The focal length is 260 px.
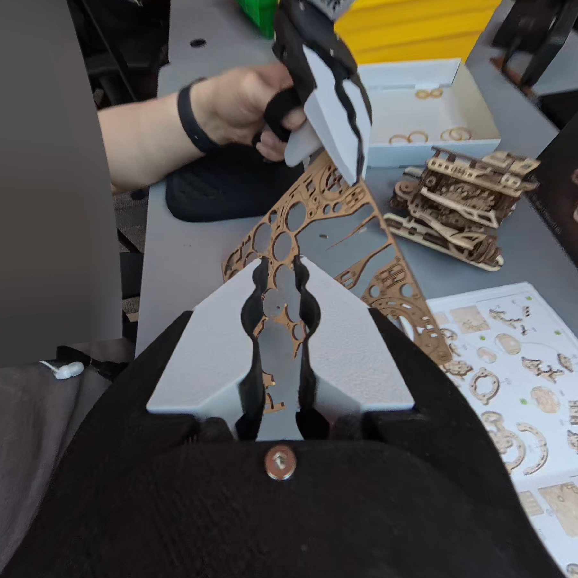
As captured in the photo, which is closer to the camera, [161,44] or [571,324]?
[571,324]

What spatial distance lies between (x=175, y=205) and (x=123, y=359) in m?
0.192

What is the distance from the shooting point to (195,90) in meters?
0.254

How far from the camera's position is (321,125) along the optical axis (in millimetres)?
169

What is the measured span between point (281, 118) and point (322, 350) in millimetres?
191

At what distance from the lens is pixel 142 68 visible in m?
0.783

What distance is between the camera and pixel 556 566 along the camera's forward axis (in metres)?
0.044

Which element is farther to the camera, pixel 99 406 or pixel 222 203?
pixel 222 203

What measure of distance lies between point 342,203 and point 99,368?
276 mm

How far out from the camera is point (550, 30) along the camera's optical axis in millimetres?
382

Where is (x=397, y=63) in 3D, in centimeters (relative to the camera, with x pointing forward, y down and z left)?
(39.0, -34.6, -16.6)

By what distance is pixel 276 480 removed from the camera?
0.050 meters

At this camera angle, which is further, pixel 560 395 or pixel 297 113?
pixel 560 395

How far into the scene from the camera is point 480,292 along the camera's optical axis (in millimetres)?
272

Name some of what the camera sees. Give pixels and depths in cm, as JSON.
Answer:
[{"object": "white box", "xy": [470, 83], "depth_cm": 36.9}, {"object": "part-built wooden model", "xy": [454, 203], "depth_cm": 25.1}]

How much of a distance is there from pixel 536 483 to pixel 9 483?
14.91 inches

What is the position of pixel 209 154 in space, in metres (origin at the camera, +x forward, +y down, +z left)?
(0.344, -0.183, 0.108)

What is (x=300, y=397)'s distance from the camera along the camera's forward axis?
0.748 ft
